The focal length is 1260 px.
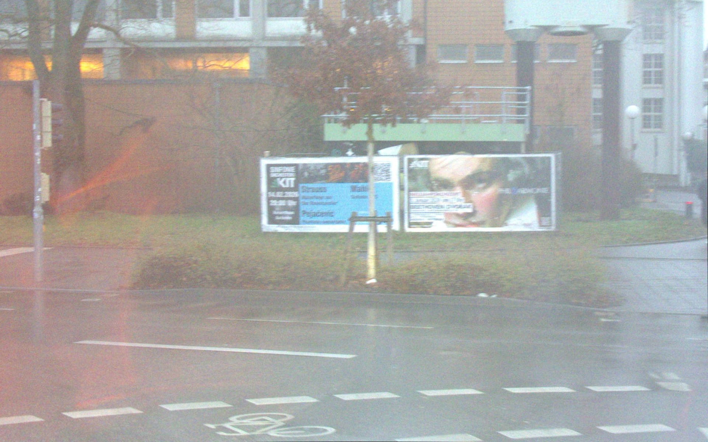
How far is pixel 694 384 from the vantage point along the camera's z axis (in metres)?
10.6

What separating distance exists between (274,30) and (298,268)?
39.1 meters

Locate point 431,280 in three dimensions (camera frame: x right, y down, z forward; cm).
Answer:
(120, 95, 1895)

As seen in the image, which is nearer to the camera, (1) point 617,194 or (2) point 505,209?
(2) point 505,209

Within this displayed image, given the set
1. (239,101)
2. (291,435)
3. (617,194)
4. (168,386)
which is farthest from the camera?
(239,101)

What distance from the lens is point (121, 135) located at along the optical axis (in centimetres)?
4514

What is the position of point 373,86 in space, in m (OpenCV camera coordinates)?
(0.33, -1.96, 19.12)

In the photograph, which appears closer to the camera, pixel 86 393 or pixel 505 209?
pixel 86 393

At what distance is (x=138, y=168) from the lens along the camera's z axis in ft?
148

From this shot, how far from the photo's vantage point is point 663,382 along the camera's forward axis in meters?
10.1

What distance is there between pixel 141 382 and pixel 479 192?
61.7 ft

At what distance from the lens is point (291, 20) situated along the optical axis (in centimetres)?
5779

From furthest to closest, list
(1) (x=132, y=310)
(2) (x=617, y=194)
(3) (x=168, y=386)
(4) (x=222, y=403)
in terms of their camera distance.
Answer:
(2) (x=617, y=194) > (1) (x=132, y=310) > (3) (x=168, y=386) > (4) (x=222, y=403)

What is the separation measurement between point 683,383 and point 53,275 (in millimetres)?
13699

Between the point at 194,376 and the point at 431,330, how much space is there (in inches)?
326

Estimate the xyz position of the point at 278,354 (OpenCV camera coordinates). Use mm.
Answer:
(-733, 1380, 12704)

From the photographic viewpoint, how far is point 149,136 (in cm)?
4504

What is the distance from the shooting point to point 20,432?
831 centimetres

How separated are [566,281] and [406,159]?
11.0 meters

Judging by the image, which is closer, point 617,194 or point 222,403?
point 222,403

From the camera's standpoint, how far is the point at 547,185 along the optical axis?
28.7 m

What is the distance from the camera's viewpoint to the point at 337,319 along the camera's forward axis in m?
19.4

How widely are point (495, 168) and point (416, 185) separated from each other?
1826mm
